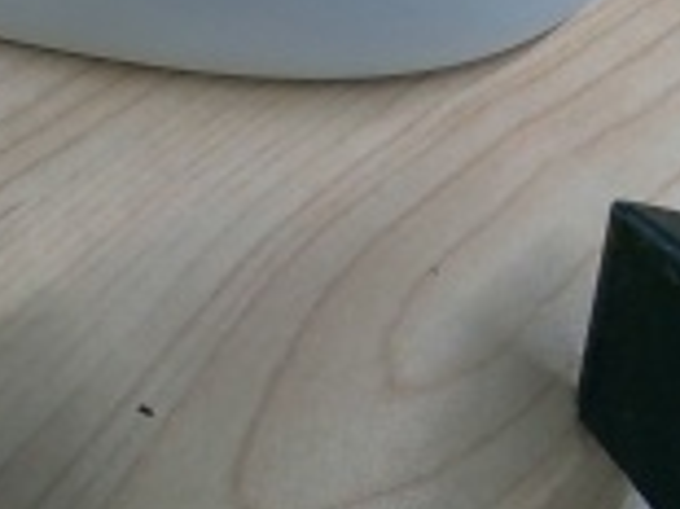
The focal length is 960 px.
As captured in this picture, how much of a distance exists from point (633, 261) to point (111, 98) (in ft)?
0.22

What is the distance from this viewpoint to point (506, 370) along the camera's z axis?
11.1 cm

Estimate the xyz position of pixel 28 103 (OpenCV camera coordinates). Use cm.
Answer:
(-4.0, -1.9, 11.8)

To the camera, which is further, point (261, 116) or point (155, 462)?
point (261, 116)

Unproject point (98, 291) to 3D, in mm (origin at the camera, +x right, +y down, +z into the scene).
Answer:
(-28, 4, 108)

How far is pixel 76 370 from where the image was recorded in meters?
0.10

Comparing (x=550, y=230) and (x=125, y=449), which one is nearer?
(x=125, y=449)

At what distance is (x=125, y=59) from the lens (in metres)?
0.12

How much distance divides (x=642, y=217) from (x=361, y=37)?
4.2cm

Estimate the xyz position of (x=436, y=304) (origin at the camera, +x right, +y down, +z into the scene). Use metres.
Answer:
(0.011, 0.006, 0.114)

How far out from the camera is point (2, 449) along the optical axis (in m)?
0.10

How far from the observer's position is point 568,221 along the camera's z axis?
0.399ft

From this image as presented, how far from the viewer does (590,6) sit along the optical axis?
0.454 ft

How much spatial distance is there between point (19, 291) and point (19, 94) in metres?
0.03

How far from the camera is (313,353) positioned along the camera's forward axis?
0.11 m

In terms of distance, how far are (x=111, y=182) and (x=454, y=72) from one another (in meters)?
0.05

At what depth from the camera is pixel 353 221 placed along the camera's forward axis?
11.7 centimetres

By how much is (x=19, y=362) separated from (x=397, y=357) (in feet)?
0.14

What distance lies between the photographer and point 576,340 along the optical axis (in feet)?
0.38

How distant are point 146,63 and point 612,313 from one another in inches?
2.63
